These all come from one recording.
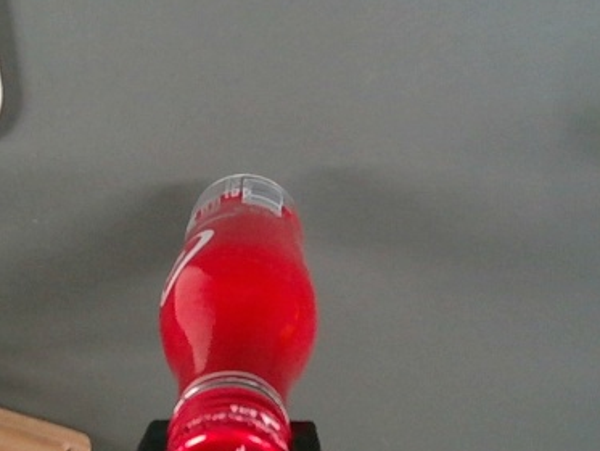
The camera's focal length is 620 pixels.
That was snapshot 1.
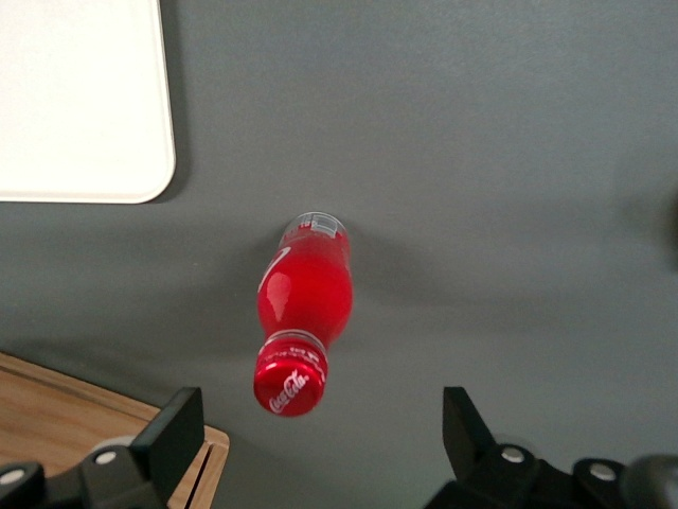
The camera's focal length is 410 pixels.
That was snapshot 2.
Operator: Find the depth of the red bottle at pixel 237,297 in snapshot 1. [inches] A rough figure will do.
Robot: ~7 in
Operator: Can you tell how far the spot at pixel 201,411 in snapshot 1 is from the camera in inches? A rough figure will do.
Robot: ~5 in
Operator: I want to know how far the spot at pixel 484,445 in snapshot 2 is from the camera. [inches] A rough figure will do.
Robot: ~4 in
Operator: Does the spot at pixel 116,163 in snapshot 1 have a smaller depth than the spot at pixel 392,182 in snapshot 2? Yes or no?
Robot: No
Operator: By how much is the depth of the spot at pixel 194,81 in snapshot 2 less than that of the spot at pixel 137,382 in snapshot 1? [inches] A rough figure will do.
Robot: 6 in
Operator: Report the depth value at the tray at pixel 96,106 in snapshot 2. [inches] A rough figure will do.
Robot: ~11 in
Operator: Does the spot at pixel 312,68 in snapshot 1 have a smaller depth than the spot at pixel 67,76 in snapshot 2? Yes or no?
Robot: No
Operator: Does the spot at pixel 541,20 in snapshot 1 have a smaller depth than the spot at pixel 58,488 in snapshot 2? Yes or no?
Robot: No
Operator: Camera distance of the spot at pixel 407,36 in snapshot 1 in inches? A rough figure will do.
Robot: ~14 in
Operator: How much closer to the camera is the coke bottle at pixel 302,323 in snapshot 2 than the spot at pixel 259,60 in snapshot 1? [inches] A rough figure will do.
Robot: 7 in
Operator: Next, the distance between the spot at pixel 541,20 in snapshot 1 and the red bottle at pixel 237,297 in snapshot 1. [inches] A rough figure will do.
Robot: ~11 in
